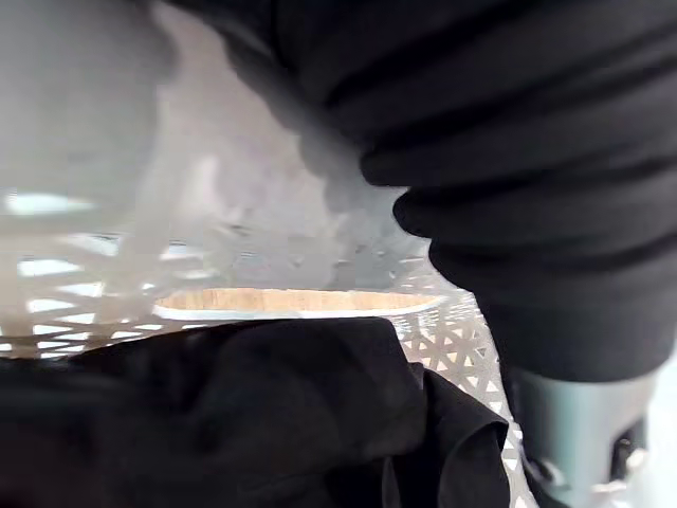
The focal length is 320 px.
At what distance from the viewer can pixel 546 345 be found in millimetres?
68

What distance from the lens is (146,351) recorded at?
4.99 inches

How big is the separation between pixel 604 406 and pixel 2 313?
15.2cm

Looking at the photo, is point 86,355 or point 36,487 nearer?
point 36,487

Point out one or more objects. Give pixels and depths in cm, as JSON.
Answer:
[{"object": "black clothes", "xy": [266, 414], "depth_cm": 12.6}]

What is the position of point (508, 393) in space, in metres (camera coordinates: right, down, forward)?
(0.047, 0.038, 0.094)

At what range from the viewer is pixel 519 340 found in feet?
0.23

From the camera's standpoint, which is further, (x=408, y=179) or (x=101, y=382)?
(x=101, y=382)

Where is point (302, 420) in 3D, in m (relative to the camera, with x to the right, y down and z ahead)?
(-0.018, 0.064, 0.130)

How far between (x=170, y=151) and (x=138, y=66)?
0.02 meters

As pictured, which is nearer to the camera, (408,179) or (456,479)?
(408,179)

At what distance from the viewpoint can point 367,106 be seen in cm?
5.7

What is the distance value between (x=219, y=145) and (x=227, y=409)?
10.1cm

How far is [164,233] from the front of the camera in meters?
0.08

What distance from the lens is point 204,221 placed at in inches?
3.28

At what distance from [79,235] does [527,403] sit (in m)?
0.12

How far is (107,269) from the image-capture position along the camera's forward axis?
0.281 feet

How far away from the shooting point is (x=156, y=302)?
10.7 cm
